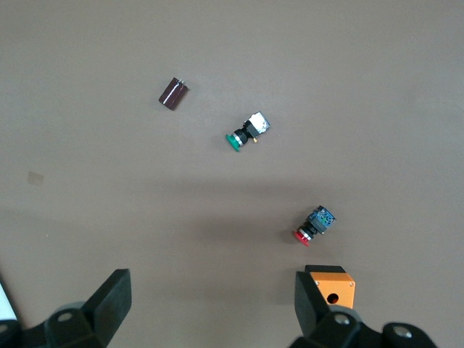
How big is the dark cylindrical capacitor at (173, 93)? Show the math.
True size ≈ 5.2 cm
Edge pixels: (165, 105), (182, 81)
Size in pixels = √((182 - 165)² + (105 - 81)²) = 29 px
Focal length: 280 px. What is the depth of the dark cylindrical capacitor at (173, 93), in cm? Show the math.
Depth = focal length × true size / size in pixels = 280 × 5.2 / 29 = 50.2 cm
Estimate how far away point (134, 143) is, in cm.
53.5
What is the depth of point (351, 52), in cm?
51.3
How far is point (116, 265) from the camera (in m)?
0.57
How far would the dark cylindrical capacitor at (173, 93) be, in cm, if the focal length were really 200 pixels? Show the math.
Depth = focal length × true size / size in pixels = 200 × 5.2 / 29 = 35.9 cm
